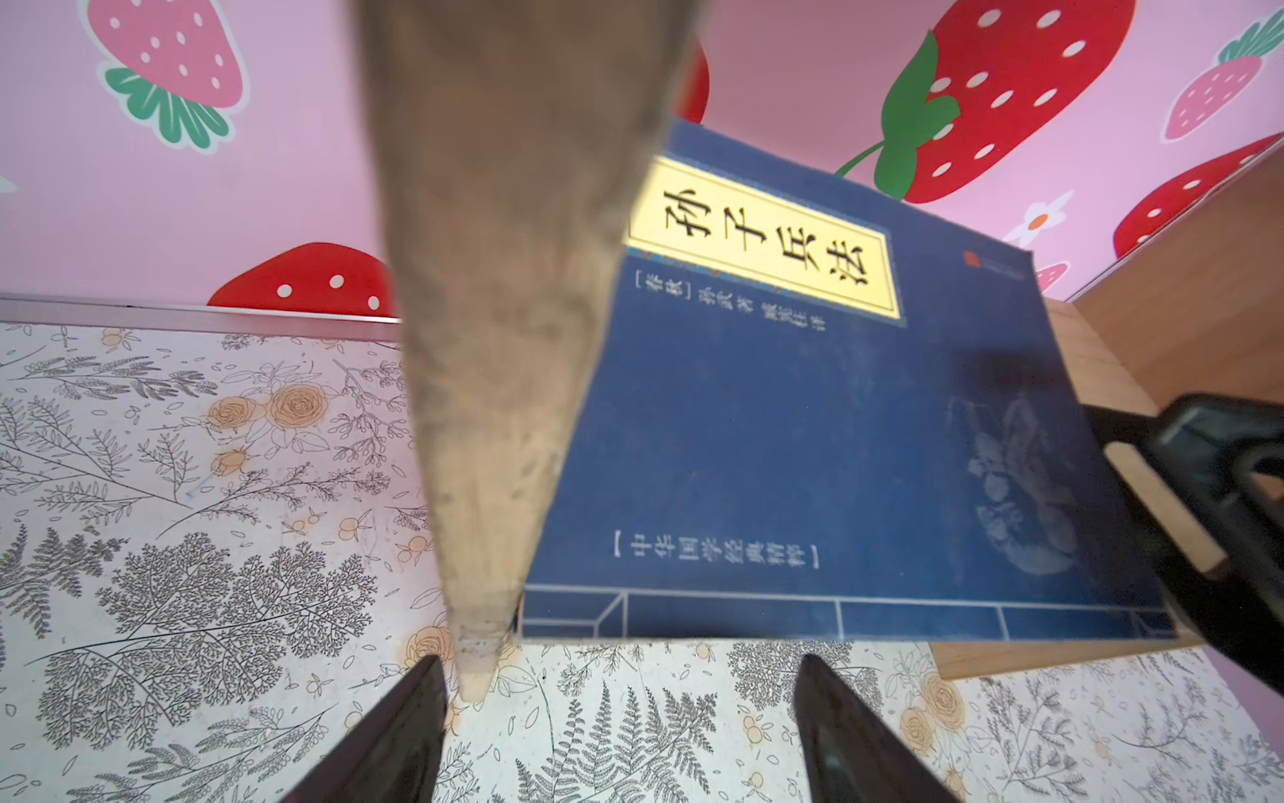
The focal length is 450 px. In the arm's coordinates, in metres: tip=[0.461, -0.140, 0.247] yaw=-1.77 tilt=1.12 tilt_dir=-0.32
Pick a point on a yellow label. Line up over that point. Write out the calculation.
Yellow label: pixel (706, 221)
Where the gripper would land: (524, 748)
Offset right in the image: about 0.016 m
Offset up in the image: about 0.105 m
Image right, in the arm's axes = (cos(yaw), sin(yaw)) = (cos(-1.77), sin(-1.77)) = (-0.198, -0.980)
Image up, in the arm's axes = (-sin(yaw), cos(yaw)) = (0.980, -0.198)
Move = offset right * image right + offset up * image up = 0.016 * (-0.198, -0.980) + 0.105 * (0.980, -0.198) = (0.100, -0.036) m
Goal = tip + move = (0.461, -0.140) + (0.100, -0.036) = (0.561, -0.176) m
Length of the move = sqrt(0.100^2 + (-0.036)^2) = 0.106 m
Lined up before the move (within 0.02 m)? 0.106 >= 0.02, so no
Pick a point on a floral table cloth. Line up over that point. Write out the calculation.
Floral table cloth: pixel (221, 595)
Where the gripper would land: (524, 748)
Offset right in the image: about -0.193 m
Offset up in the image: about 0.073 m
Image right, in the arm's axes = (cos(yaw), sin(yaw)) = (cos(-1.77), sin(-1.77)) = (-0.198, -0.980)
Image up, in the arm's axes = (-sin(yaw), cos(yaw)) = (0.980, -0.198)
Move = offset right * image right + offset up * image up = -0.193 * (-0.198, -0.980) + 0.073 * (0.980, -0.198) = (0.110, 0.175) m
Goal = tip + move = (0.461, -0.140) + (0.110, 0.175) = (0.571, 0.035) m
Length of the move = sqrt(0.110^2 + 0.175^2) = 0.207 m
Lined up before the move (within 0.02 m)? 0.207 >= 0.02, so no
